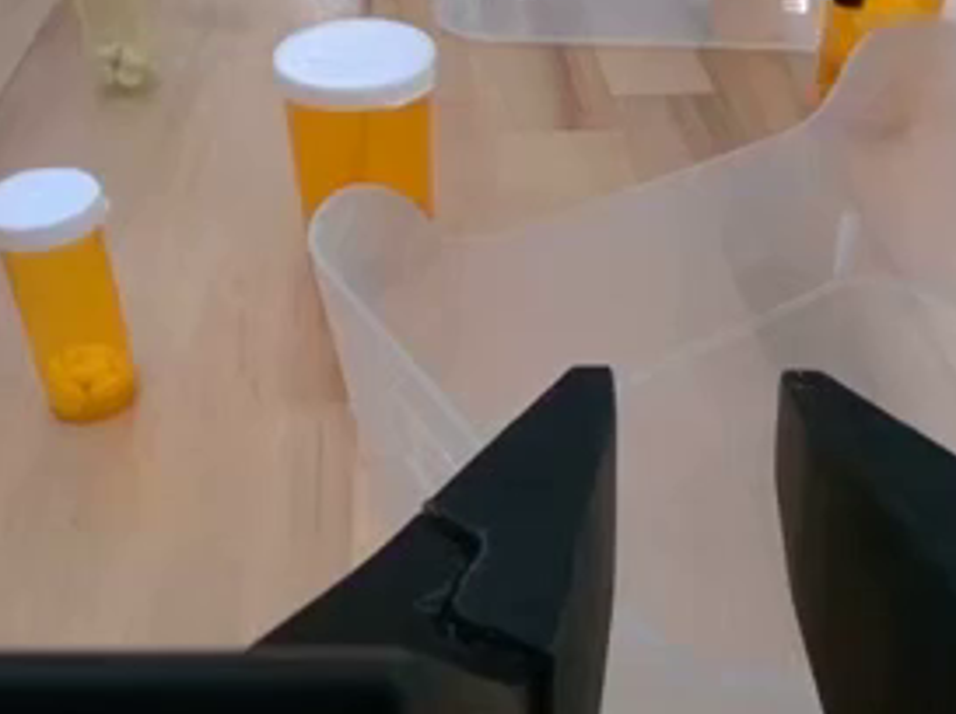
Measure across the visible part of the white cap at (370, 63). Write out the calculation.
True size ≈ 4.4 cm
Endpoints: (274, 63), (432, 63)
Apparent size = 432 − 274 = 158 px
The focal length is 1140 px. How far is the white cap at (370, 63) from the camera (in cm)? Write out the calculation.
Distance from the camera = focal length × true size / apparent size = 1140 × 4.4 / 158 = 31.7 cm
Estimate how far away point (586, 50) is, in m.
0.487
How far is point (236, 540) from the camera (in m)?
0.259
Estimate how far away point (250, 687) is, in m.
0.035
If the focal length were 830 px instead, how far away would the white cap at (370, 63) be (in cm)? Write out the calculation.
Distance from the camera = focal length × true size / apparent size = 830 × 4.4 / 158 = 23.1 cm
